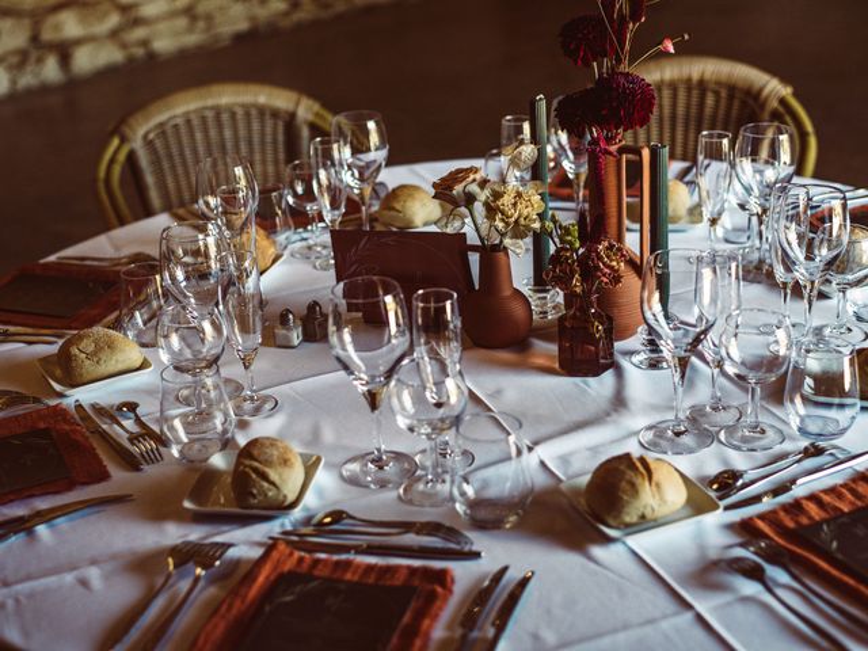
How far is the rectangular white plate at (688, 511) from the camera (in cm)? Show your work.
Edge pixels: (574, 507), (719, 502)
True span ≈ 16.8 cm
Span in pixels = √((719 - 574)² + (507 - 502)²) = 145 px
Focal length ≈ 1040 px
Depth = focal length · true span / span in pixels = 1040 · 16.8 / 145 = 120.5 cm
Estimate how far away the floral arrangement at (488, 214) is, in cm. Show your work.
Edge pixels: (433, 194), (542, 224)
True span ≈ 17.2 cm
Span in pixels = √((542 - 433)² + (224 - 194)²) = 113 px
Depth = focal length · true span / span in pixels = 1040 · 17.2 / 113 = 158.3 cm
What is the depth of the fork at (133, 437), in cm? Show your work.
Edge pixels: (96, 402), (156, 463)
True span ≈ 11.8 cm
Span in pixels = √((156 - 96)² + (463 - 402)²) = 86 px
Depth = focal length · true span / span in pixels = 1040 · 11.8 / 86 = 142.7 cm
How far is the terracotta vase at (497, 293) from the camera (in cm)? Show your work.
Edge pixels: (497, 247), (497, 349)
True span ≈ 16.1 cm
Span in pixels = 349 - 247 = 102 px
Depth = focal length · true span / span in pixels = 1040 · 16.1 / 102 = 164.2 cm
